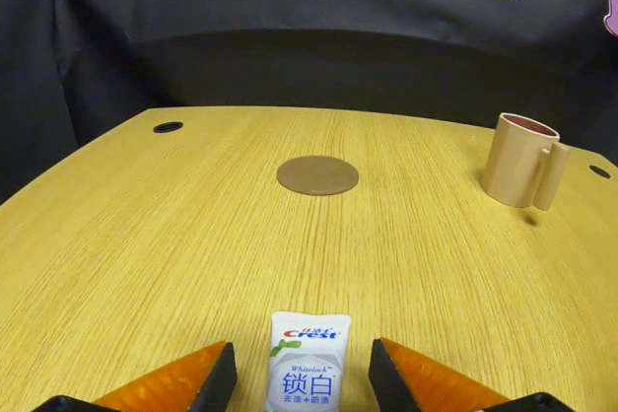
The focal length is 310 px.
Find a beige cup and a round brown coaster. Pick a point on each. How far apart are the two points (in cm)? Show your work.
Beige cup: at (522, 161), depth ≈ 27.0 cm
Round brown coaster: at (317, 175), depth ≈ 36.1 cm
Difference in the image plane ≈ 21.5 cm
Depth difference = 36.1 − 27.0 = 9.1 cm
Total distance = √(difference in the image plane² + depth difference²) = √(21.5² + 9.1²) = 23.3 cm
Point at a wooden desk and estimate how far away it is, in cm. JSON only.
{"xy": [124, 254], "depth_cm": 23.9}
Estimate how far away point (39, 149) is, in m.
0.534
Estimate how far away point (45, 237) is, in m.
0.253
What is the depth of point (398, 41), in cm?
45.7
